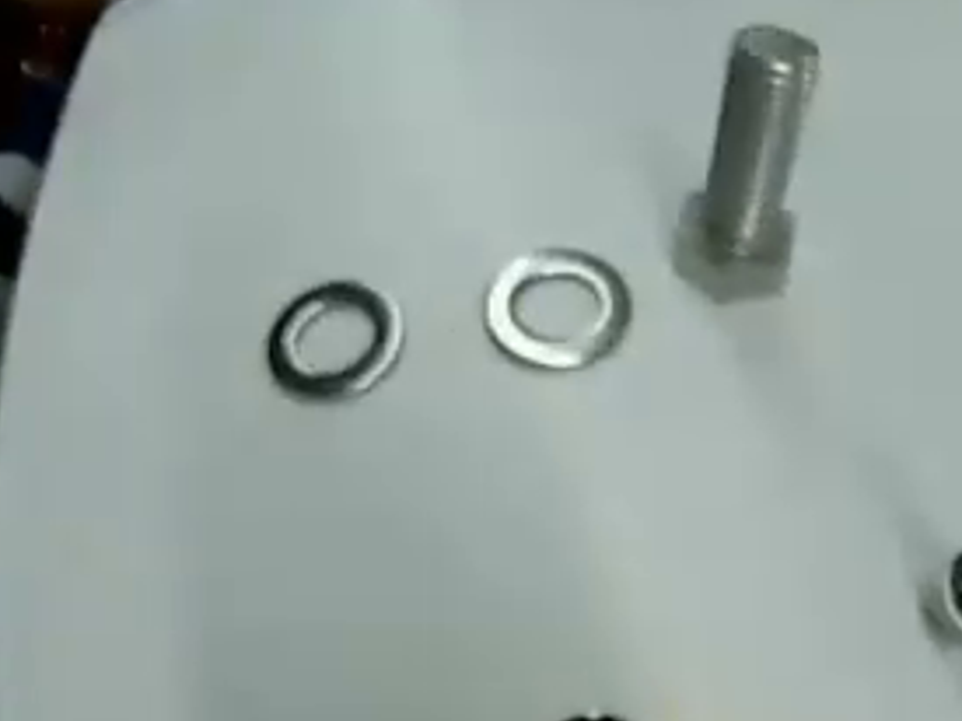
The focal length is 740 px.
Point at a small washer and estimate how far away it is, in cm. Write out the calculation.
Position in the image: (550, 264)
Edges: (487, 309), (627, 309)
Apparent size = 627 - 487 = 140 px
Real size: about 3.5 cm
Distance from the camera = focal length * real size / apparent size = 740 * 3.5 / 140 = 18.5 cm
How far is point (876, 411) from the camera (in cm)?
16.6
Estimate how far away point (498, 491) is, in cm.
15.8
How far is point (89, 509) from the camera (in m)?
0.157
